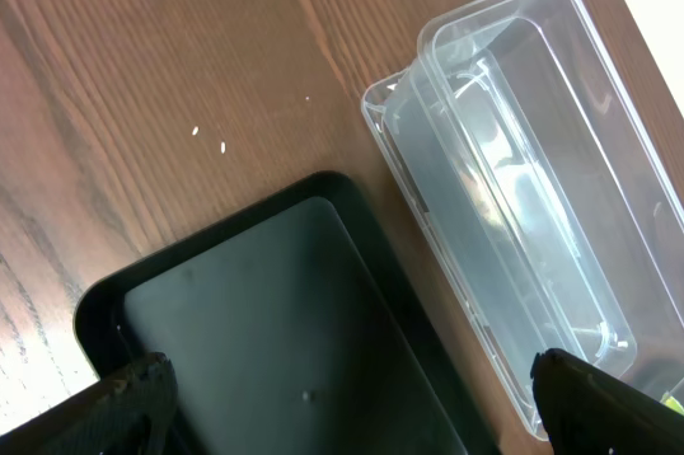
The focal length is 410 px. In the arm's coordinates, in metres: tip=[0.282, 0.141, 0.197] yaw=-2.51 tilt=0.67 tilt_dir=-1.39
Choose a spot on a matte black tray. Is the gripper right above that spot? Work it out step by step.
Matte black tray: at (273, 303)
Where the gripper would land: (252, 312)
Gap right in the picture ≈ 0.015 m
Gap up in the picture ≈ 0.007 m
Picture right, in the arm's axes = (cos(yaw), sin(yaw)) = (cos(-2.51), sin(-2.51)) = (-0.807, -0.590)
Picture up, in the arm's axes = (-sin(yaw), cos(yaw)) = (0.590, -0.807)
Move = gap right · picture right + gap up · picture up = 0.015 · (-0.807, -0.590) + 0.007 · (0.590, -0.807) = (-0.008, -0.014) m
Goal = tip + move = (0.282, 0.141) + (-0.008, -0.014) = (0.274, 0.127) m
Distance to move = √((-0.008)² + (-0.014)²) = 0.016 m
Lined up (within 0.02 m)? 0.016 < 0.02, so yes
